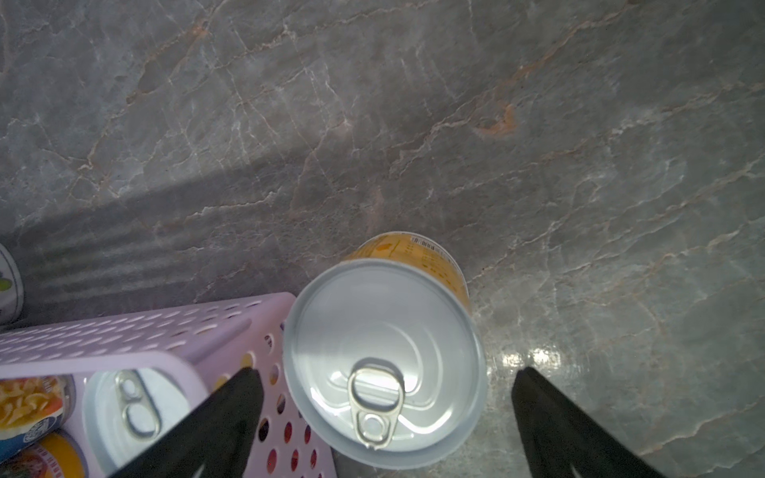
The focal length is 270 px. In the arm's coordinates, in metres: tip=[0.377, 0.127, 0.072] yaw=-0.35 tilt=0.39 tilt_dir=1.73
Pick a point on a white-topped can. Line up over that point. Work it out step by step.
White-topped can: at (386, 362)
Where the gripper would land: (386, 381)
Gap right in the picture ≈ 0.000 m
Gap up in the picture ≈ 0.006 m
Picture right, in the arm's axes = (cos(yaw), sin(yaw)) = (cos(-0.35), sin(-0.35)) = (0.939, -0.343)
Picture up, in the arm's axes = (-sin(yaw), cos(yaw)) = (0.343, 0.939)
Move = gap right * picture right + gap up * picture up = 0.000 * (0.939, -0.343) + 0.006 * (0.343, 0.939) = (0.002, 0.006) m
Target = tip + move = (0.377, 0.127) + (0.002, 0.006) = (0.379, 0.133) m
Length of the move = sqrt(0.002^2 + 0.006^2) = 0.006 m
Lined up already (within 0.02 m)? 0.006 < 0.02, so yes
